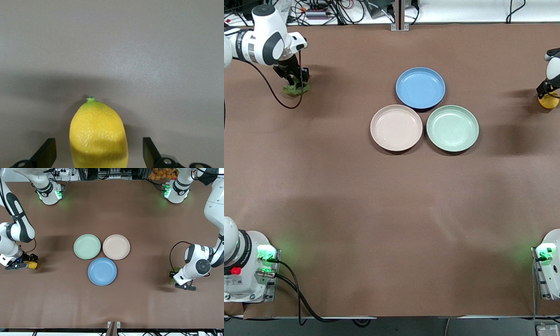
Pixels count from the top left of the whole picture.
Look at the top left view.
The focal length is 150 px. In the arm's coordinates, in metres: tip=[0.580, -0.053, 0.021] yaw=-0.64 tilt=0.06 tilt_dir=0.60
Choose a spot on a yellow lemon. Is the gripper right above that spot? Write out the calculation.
Yellow lemon: at (98, 141)
Spot straight below the gripper: (99, 140)
Gap right in the image ≈ 0.001 m
Gap up in the image ≈ 0.014 m
Image right, in the arm's axes = (cos(yaw), sin(yaw)) = (cos(-0.64), sin(-0.64)) = (0.802, -0.597)
Image up, in the arm's axes = (-sin(yaw), cos(yaw)) = (0.597, 0.802)
Move = gap right × image right + gap up × image up = 0.001 × (0.802, -0.597) + 0.014 × (0.597, 0.802) = (0.009, 0.011) m
New position = tip + move = (0.580, -0.053) + (0.009, 0.011) = (0.589, -0.042) m
Length of the move = √(0.009² + 0.011²) = 0.014 m
Lined up (within 0.02 m)? 0.014 < 0.02, so yes
